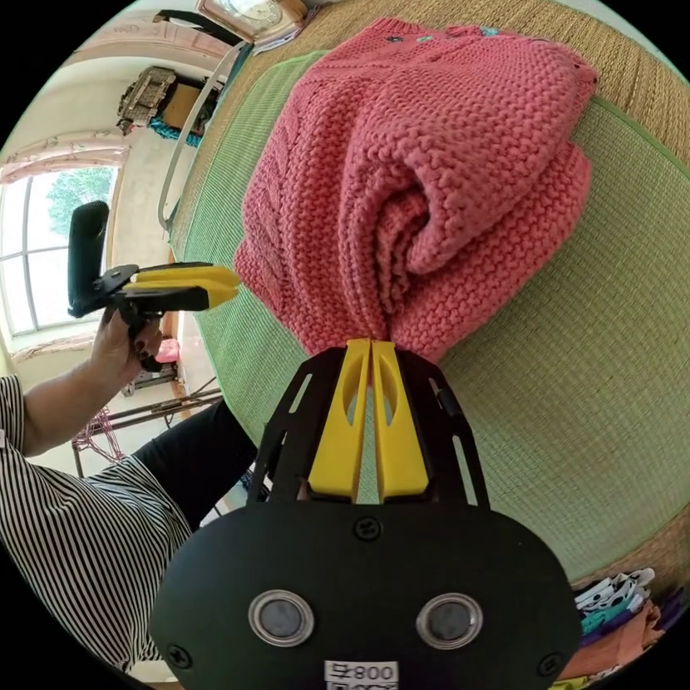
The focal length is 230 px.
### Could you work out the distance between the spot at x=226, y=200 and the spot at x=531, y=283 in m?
~0.536m.

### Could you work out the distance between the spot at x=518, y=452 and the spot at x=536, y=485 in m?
~0.040m.

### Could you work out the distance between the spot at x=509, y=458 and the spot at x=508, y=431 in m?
~0.028m.

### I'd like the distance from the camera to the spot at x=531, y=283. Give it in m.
~0.134m.

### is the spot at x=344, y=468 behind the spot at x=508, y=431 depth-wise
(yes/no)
No.

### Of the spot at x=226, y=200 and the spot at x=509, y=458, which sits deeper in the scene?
The spot at x=226, y=200.

